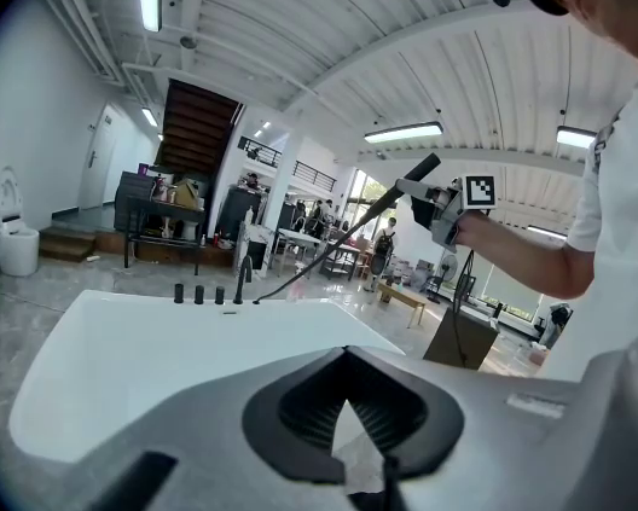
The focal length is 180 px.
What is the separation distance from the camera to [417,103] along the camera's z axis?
1.654m

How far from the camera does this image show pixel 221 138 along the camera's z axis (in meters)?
3.184

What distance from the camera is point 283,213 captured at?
3513mm

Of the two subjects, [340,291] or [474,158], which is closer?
[474,158]

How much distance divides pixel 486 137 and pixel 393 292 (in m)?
2.711

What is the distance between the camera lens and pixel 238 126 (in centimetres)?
273.5

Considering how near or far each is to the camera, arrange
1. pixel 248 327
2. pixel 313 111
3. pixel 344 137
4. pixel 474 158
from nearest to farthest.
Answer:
1. pixel 248 327
2. pixel 474 158
3. pixel 313 111
4. pixel 344 137

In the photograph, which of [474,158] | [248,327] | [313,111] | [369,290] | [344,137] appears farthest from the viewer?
[369,290]

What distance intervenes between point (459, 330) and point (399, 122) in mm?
2795

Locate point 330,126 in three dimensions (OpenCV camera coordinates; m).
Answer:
(0.167, -2.404, 2.991)

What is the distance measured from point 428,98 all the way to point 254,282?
335.5cm

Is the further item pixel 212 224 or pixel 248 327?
pixel 212 224

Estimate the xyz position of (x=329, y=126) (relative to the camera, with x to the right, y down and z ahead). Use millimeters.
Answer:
(146, -2415, 3006)

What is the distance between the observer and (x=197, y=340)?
69.8cm

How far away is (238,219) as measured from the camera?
3045 millimetres

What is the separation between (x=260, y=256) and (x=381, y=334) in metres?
2.072

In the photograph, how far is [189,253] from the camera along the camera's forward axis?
258.7cm

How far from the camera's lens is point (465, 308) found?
4.590 feet

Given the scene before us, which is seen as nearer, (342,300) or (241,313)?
(241,313)

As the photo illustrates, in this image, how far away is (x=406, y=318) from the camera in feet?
9.645

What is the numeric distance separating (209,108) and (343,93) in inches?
94.09

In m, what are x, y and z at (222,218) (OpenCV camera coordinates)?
(-1.713, -0.665, 3.074)

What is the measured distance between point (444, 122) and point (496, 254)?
103.40 inches
